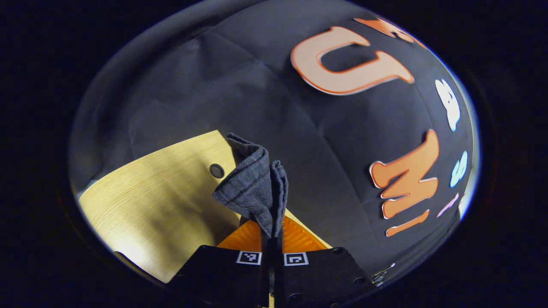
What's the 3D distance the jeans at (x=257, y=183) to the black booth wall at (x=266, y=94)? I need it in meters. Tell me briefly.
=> The jeans at (x=257, y=183) and the black booth wall at (x=266, y=94) are 0.385 meters apart.
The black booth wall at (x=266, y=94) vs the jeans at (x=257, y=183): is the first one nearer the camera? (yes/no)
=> No.
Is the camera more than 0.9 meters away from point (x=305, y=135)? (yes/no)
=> No.
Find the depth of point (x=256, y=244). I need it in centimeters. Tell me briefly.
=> Relative to the camera, point (x=256, y=244) sits at a depth of 7.8 centimeters.
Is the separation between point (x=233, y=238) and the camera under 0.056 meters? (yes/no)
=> No.
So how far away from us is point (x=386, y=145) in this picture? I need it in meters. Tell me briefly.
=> The distance between the lens and point (x=386, y=145) is 0.293 meters.
